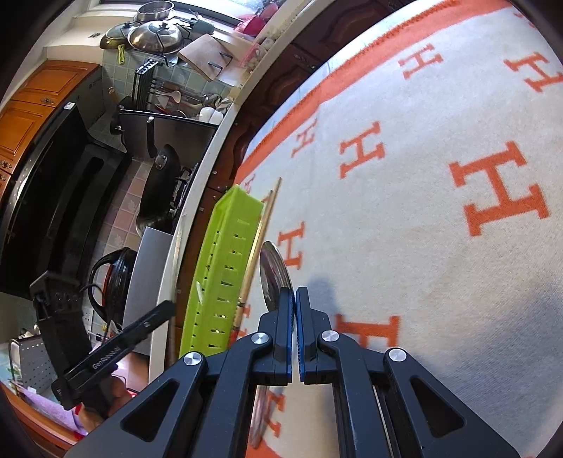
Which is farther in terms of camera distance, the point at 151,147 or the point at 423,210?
the point at 151,147

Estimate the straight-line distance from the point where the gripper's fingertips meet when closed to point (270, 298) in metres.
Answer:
0.015

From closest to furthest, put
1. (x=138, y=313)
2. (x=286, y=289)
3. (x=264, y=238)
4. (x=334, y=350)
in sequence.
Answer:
(x=334, y=350), (x=286, y=289), (x=264, y=238), (x=138, y=313)

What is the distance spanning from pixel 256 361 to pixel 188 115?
1.191m

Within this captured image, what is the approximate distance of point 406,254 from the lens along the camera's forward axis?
10.3 cm

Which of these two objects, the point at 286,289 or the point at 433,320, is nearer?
the point at 433,320

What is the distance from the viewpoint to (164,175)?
0.663 m

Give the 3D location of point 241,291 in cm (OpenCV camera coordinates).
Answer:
(-6.2, 6.2, 26.1)

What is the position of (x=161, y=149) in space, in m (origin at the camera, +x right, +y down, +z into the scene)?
(-0.483, -0.346, 0.643)

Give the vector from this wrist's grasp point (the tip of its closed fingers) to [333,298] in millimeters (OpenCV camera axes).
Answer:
(26, 0, 8)

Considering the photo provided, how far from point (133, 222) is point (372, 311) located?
3.819ft

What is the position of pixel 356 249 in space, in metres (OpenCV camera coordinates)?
(0.042, 0.005, 0.134)

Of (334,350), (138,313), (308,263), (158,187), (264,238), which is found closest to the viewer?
(334,350)

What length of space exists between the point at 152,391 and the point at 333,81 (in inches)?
14.05

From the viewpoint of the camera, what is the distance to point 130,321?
0.430 meters

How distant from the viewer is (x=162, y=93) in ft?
2.522

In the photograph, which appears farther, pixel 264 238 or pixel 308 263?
pixel 264 238

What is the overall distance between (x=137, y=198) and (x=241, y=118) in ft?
2.270

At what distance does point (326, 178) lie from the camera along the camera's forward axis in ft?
0.617

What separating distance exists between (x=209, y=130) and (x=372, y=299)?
905mm

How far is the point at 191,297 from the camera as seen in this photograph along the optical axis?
32.4 centimetres

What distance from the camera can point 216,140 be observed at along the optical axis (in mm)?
636

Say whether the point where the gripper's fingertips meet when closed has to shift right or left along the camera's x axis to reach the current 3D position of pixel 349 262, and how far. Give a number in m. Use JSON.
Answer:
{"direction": "right", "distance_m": 0.036}

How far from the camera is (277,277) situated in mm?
132

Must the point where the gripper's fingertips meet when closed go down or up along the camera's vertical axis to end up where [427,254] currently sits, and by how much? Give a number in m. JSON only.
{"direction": "up", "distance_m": 0.030}

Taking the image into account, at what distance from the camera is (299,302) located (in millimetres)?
113

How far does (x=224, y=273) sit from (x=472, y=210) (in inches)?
9.84
